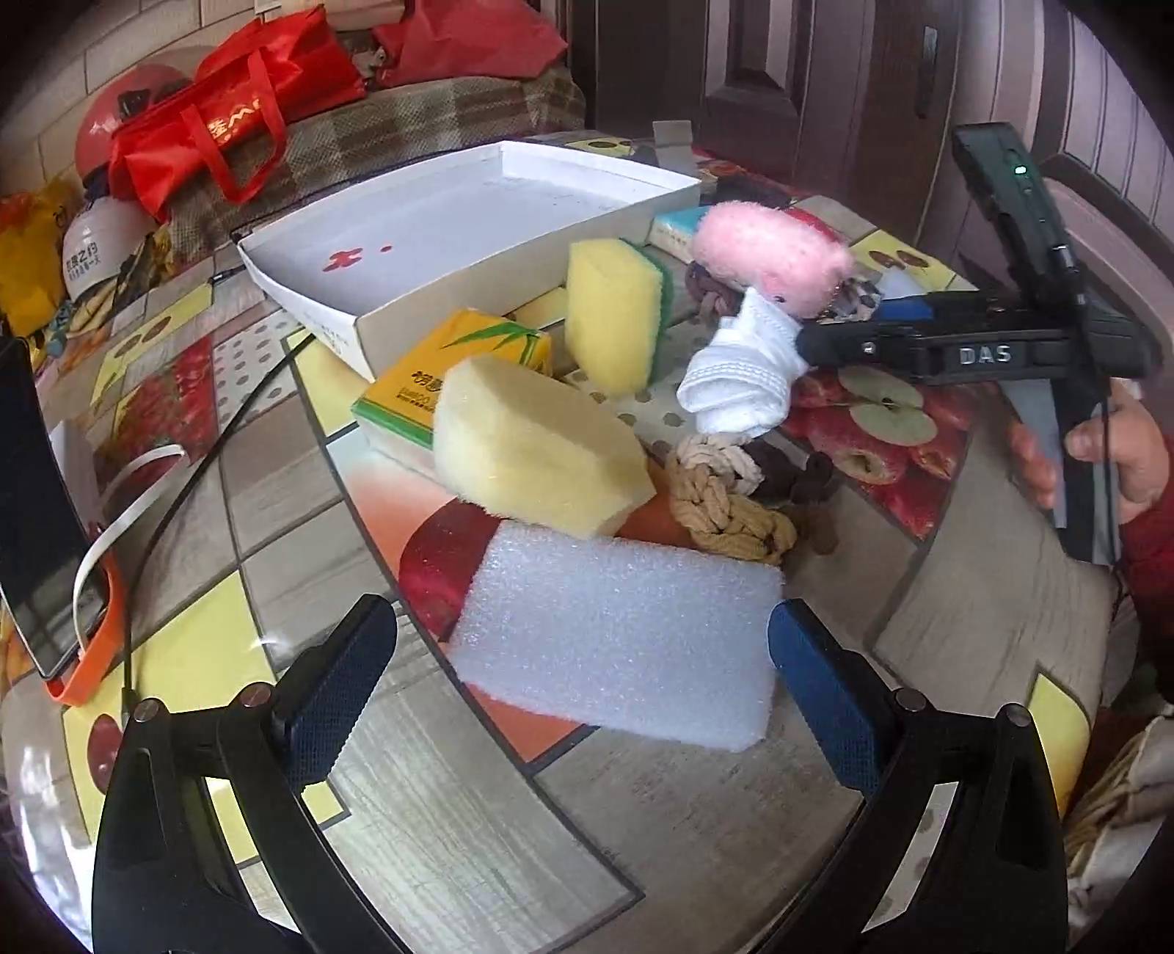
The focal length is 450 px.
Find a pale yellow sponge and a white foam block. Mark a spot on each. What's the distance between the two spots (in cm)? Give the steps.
Pale yellow sponge: pixel (536, 448), depth: about 12.0 cm
White foam block: pixel (624, 632), depth: about 11.9 cm
Gap in the image plane: about 5.5 cm
Depth gap = 12.0 - 11.9 = 0.1 cm
Straight-line distance = sqrt(gap in the image plane^2 + depth gap^2) = sqrt(5.5^2 + 0.1^2) = 5.5 cm
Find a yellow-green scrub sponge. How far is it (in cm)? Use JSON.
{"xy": [621, 316], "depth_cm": 16.0}
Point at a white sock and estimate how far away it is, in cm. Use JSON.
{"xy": [742, 368], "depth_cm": 14.6}
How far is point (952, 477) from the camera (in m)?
0.166
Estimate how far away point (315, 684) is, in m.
0.068
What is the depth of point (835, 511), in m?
0.154
